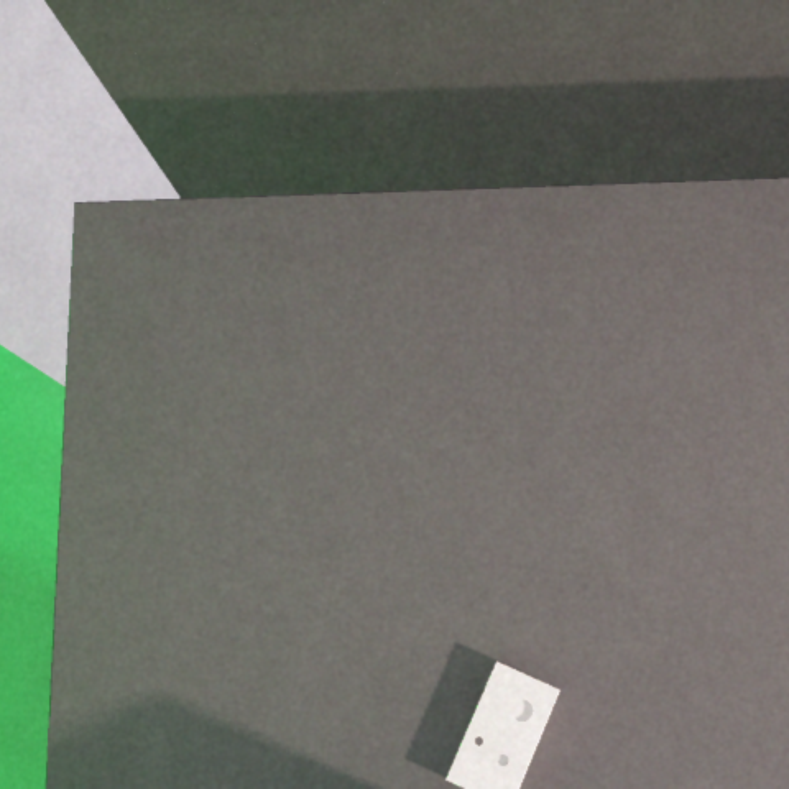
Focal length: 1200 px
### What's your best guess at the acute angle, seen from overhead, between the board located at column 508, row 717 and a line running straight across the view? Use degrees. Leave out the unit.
65

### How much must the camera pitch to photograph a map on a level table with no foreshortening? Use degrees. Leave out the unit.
14

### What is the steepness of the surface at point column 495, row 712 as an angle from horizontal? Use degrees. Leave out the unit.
0

